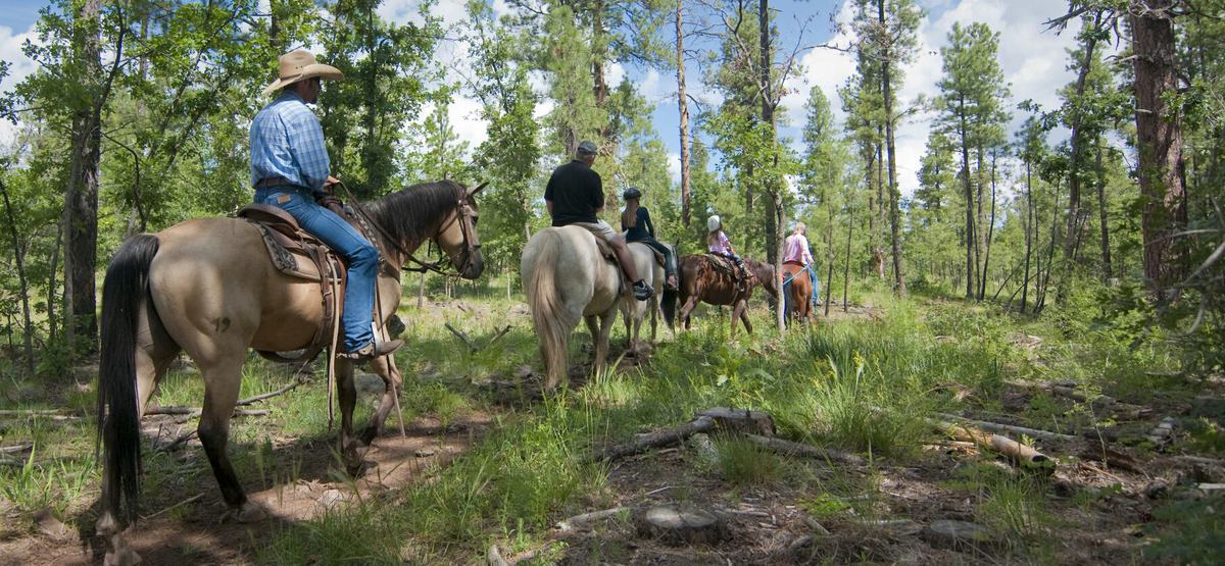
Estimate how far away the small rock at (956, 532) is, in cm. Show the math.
Opposite edges: (921, 533), (990, 533)
Actual span ≈ 30.9 cm
Span in the image = 990 − 921 = 69 px
Focal length ≈ 640 px
Depth = focal length × actual span ÷ span in the image = 640 × 30.9 ÷ 69 = 286.6 cm
